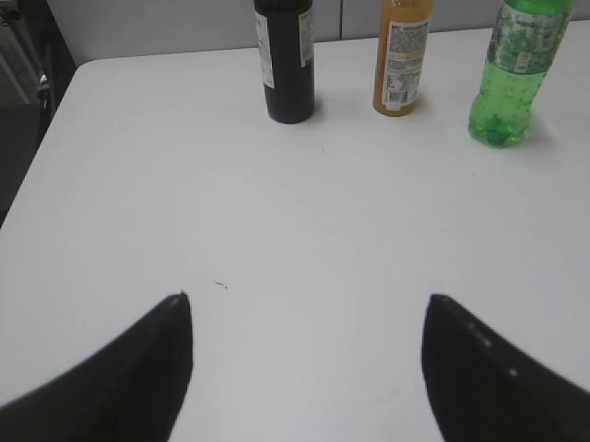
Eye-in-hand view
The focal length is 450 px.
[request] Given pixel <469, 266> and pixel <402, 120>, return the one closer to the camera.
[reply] pixel <469, 266>
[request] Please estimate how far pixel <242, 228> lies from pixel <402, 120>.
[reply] approx. 23.8 cm
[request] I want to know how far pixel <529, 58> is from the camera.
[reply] approx. 40.4 cm
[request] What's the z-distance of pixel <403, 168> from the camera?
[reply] approx. 47.8 cm
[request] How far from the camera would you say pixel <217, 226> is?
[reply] approx. 43.6 cm
